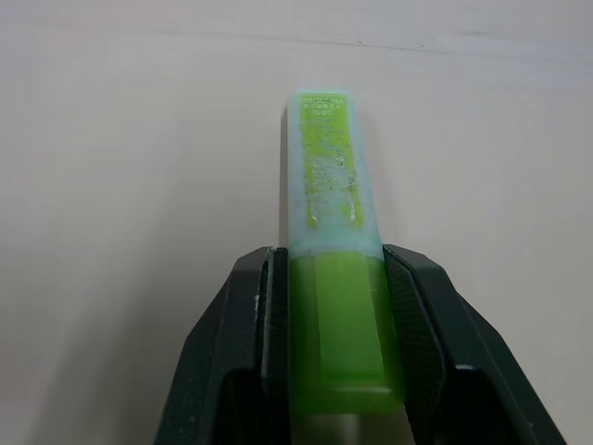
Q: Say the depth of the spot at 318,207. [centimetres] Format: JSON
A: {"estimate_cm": 9.6}
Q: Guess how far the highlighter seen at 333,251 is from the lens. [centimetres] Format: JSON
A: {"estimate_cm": 8.6}
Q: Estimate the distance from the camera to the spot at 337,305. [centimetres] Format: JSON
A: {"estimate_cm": 7.7}
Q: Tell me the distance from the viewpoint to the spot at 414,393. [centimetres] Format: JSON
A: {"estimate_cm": 6.8}
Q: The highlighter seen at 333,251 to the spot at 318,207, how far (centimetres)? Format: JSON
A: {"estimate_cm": 1.5}
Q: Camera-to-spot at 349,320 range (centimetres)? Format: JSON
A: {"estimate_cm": 7.5}
